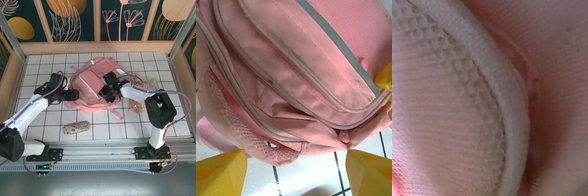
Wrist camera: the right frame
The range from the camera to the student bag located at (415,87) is 8.6 cm.
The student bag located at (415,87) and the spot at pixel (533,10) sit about 4.7 cm from each other.
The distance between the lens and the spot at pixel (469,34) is 7.8 cm.
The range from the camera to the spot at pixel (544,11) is 9.0 cm.
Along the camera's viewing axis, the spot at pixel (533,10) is 9.1 cm out.
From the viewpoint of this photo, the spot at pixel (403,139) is 9.4 cm away.
